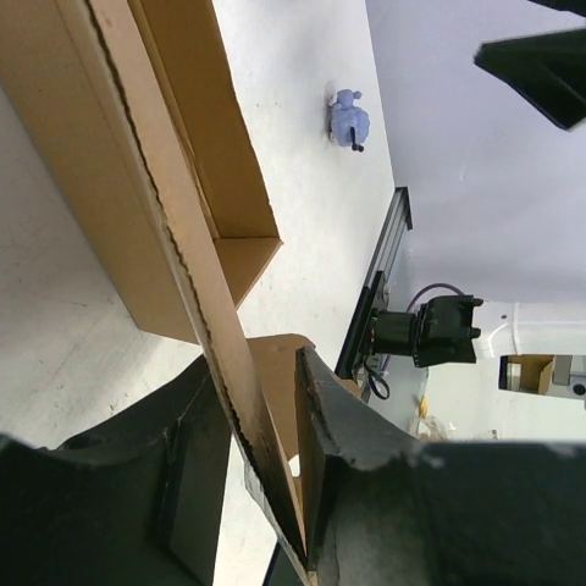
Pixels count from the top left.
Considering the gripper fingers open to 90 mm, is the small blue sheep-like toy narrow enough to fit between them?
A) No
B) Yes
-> B) Yes
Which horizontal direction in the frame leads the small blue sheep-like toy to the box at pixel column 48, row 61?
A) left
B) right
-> A) left
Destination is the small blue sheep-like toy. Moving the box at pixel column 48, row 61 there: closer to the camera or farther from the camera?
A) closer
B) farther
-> B) farther
